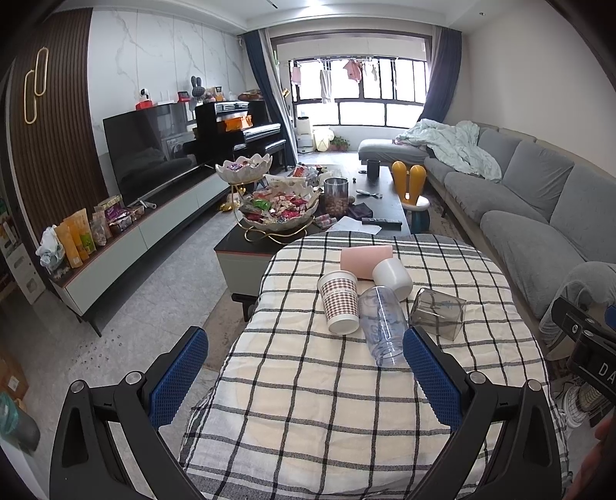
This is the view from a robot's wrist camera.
(1) Can you tell how far the checked paper cup @ [340, 302] is from the camera? In centimetres, please.
Solution: Roughly 36.3 centimetres from the viewpoint.
(2) Is the separation between the checked tablecloth @ [308, 384] and the camera under 20 centimetres?
Solution: no
(3) Is the separation between the dark coffee table @ [389, 192] and the camera under 200 centimetres?
Solution: yes
(4) In this photo, does the jar @ [335, 196] lie less than 110 centimetres from the point the shot was taken from?
Solution: yes
(5) What's the depth of the snack bowl @ [278, 211] in this frame? In centimetres, please.
Solution: It's roughly 77.8 centimetres from the lens.
(6) How far back from the lens is the pink cup @ [365, 259]? In centimetres, please.
Solution: That's 45.1 centimetres.
(7) How far from the camera would you say the white cup @ [393, 277] is? In centimetres, please.
Solution: The camera is 39.9 centimetres from the white cup @ [393, 277].
